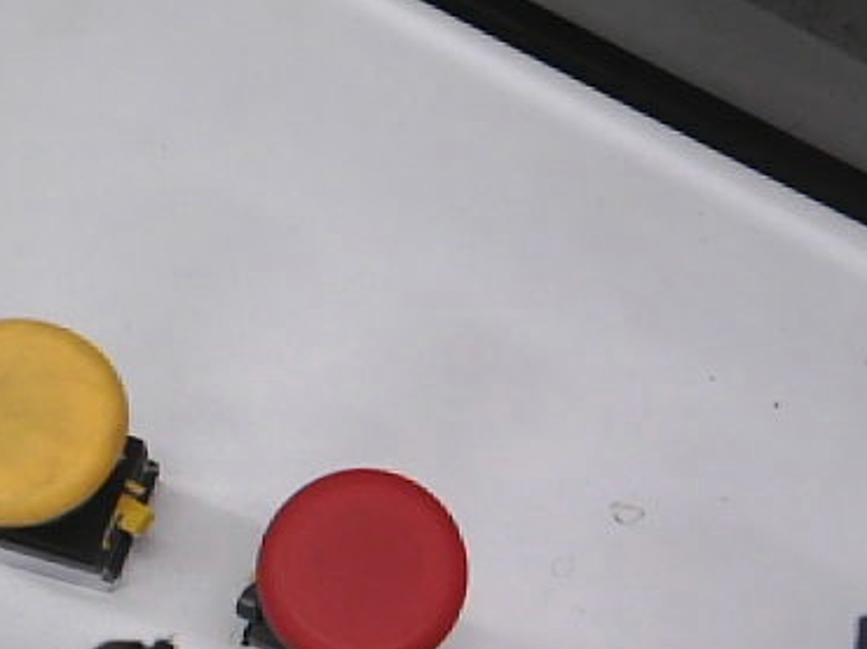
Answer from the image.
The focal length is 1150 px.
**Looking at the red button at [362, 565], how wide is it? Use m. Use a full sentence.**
The estimated width of the red button at [362, 565] is 0.04 meters.

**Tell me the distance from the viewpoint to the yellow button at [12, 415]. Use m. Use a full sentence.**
Measured from the camera, the yellow button at [12, 415] is 0.20 meters away.

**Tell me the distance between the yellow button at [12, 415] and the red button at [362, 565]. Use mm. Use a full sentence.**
A straight line from the yellow button at [12, 415] to the red button at [362, 565] would be 66 millimeters long.

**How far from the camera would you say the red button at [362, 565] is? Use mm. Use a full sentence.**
In camera coordinates, the red button at [362, 565] has a depth of 208 millimeters.

